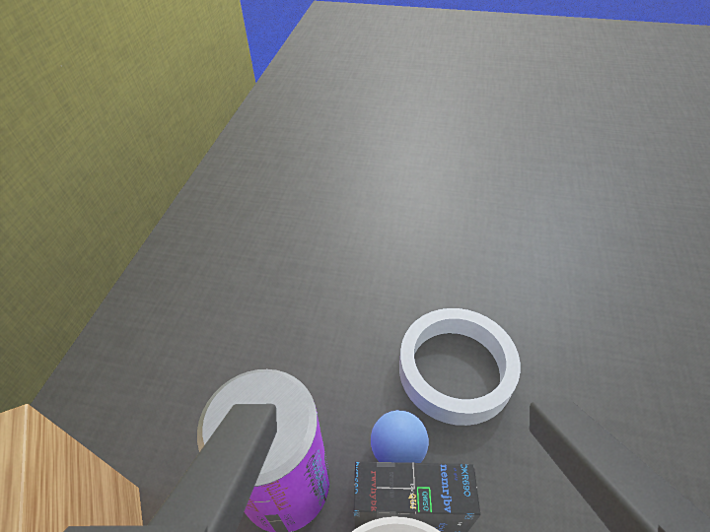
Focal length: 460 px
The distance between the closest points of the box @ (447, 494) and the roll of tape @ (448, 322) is 2 inches.
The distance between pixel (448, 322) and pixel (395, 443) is 5 inches.
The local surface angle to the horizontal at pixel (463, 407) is 1 deg.
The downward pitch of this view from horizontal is 49 deg.
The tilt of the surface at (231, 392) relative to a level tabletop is 0 deg.
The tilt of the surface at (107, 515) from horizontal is 90 deg.
